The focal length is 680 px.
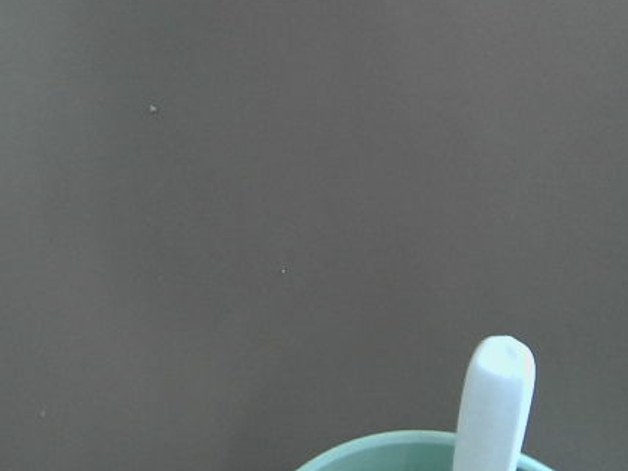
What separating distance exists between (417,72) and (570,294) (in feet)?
0.327

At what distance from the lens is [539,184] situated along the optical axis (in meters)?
0.241

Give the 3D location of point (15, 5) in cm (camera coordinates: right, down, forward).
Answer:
(-14.8, -11.4, 33.3)

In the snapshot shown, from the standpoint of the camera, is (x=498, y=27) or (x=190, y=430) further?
(x=190, y=430)

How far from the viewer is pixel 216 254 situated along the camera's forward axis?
28.5 cm

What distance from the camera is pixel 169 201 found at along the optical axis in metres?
0.295

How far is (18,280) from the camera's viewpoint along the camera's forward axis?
321mm

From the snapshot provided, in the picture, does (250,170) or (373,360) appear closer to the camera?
(373,360)

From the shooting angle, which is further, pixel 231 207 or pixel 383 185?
pixel 231 207

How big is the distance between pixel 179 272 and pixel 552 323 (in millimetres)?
151

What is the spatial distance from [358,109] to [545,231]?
85 millimetres

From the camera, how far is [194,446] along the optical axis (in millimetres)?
283

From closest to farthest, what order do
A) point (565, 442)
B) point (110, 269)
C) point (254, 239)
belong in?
point (565, 442) < point (254, 239) < point (110, 269)

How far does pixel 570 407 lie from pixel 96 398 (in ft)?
0.636

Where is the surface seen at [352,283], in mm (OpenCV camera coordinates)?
(15, 19, 264)

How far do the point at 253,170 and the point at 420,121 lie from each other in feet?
0.238

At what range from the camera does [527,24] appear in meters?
0.246

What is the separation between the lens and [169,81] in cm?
29.9

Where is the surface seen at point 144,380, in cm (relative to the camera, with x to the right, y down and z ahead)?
(-7.1, 6.1, 29.4)

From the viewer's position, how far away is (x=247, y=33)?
11.29 inches

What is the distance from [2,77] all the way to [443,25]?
21.8cm

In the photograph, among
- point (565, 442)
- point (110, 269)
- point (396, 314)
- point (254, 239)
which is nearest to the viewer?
point (565, 442)

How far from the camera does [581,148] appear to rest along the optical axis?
9.33 inches
